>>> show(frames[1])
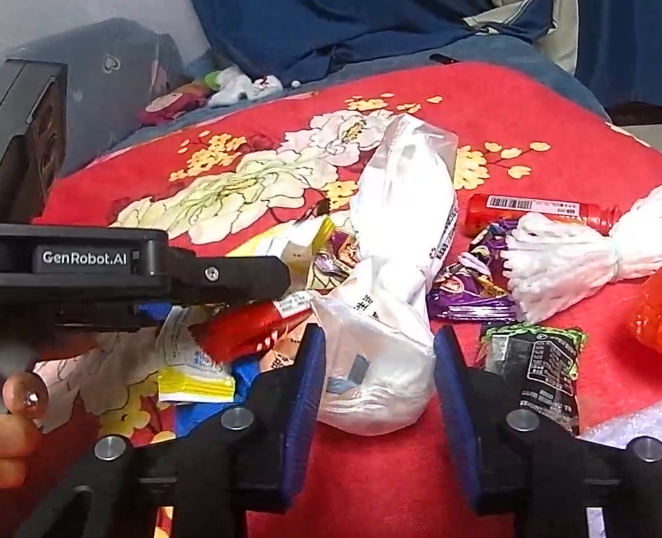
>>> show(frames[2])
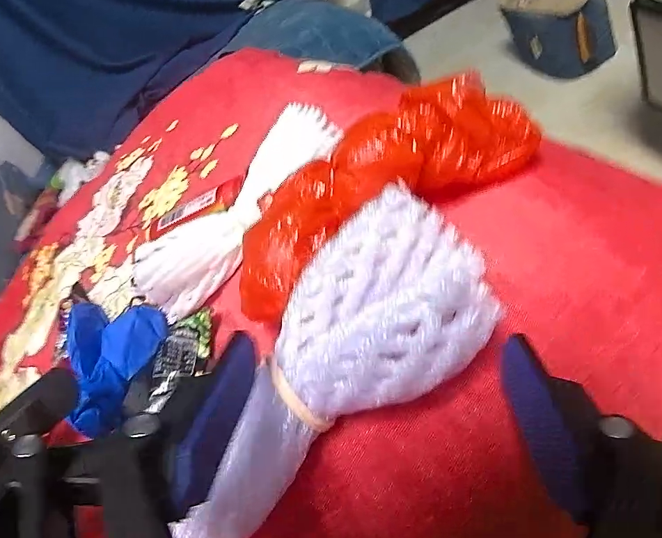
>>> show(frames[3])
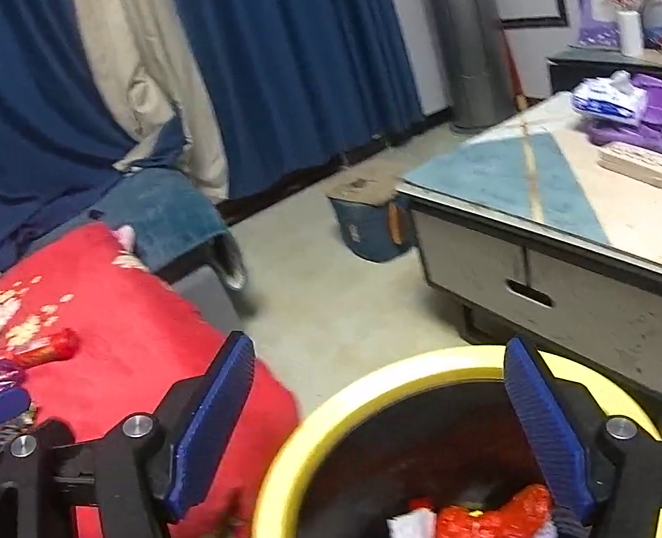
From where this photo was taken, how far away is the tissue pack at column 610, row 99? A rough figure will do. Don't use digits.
Six hundred eighty-two millimetres

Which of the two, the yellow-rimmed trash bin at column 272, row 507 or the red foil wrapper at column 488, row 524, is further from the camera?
The red foil wrapper

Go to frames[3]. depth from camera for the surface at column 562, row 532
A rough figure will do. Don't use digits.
Three hundred twenty-six millimetres

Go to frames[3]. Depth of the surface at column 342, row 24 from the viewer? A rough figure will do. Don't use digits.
One thousand nine hundred four millimetres

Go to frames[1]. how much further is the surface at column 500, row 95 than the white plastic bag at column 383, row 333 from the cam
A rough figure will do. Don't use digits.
Three hundred two millimetres

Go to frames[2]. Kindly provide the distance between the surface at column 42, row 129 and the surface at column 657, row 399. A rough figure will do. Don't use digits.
One thousand eight hundred twenty-four millimetres

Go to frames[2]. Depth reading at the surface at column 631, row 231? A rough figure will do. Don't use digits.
One hundred twenty-nine millimetres

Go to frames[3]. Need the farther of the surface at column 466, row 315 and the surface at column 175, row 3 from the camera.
The surface at column 175, row 3

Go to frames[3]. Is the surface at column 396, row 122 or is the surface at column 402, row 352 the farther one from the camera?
The surface at column 396, row 122

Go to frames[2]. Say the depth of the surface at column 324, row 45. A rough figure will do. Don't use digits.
Eight hundred thirty millimetres

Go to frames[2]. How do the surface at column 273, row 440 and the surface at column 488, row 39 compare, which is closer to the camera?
The surface at column 273, row 440

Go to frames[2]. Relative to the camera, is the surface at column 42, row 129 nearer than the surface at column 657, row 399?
No

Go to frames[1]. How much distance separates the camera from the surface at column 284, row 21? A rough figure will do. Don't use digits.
One thousand three hundred eighty-five millimetres

